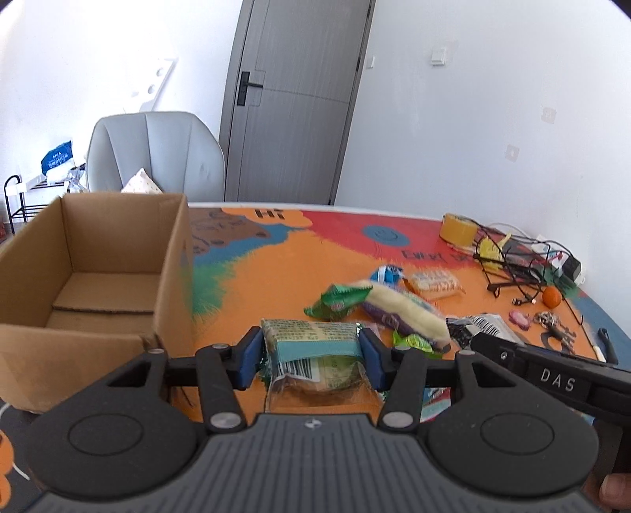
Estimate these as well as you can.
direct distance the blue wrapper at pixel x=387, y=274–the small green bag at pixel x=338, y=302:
4.1 inches
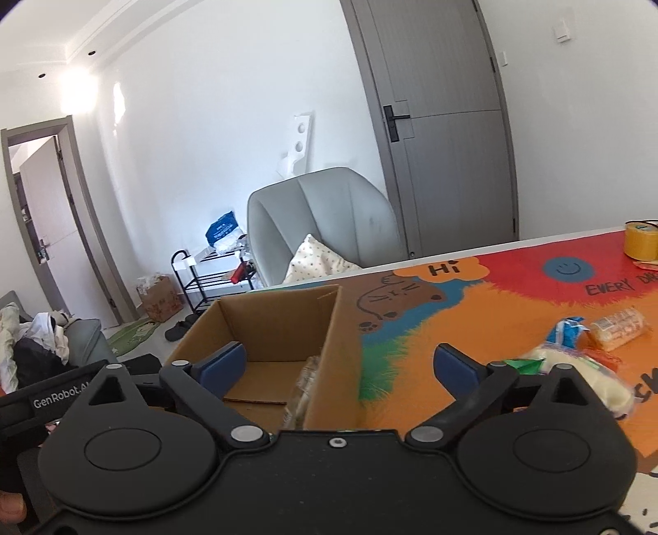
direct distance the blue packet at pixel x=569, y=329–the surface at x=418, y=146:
65.1 inches
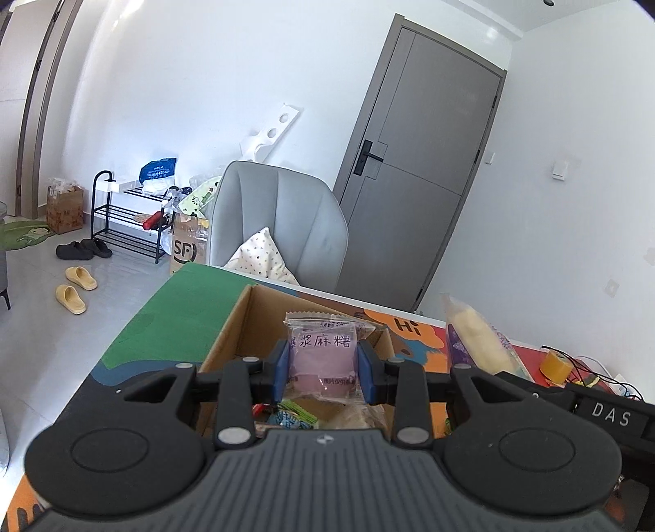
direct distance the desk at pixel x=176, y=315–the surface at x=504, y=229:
60.5 inches
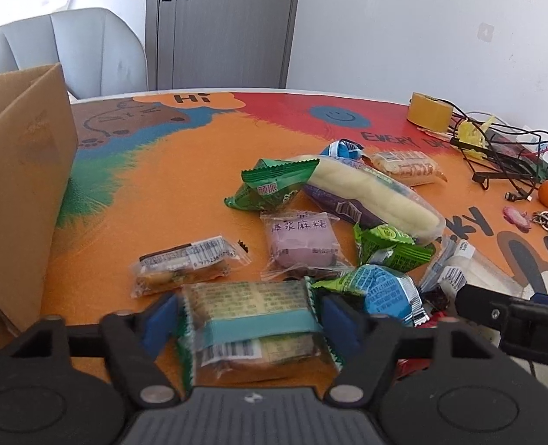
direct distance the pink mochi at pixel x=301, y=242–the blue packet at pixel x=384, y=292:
2.1 inches
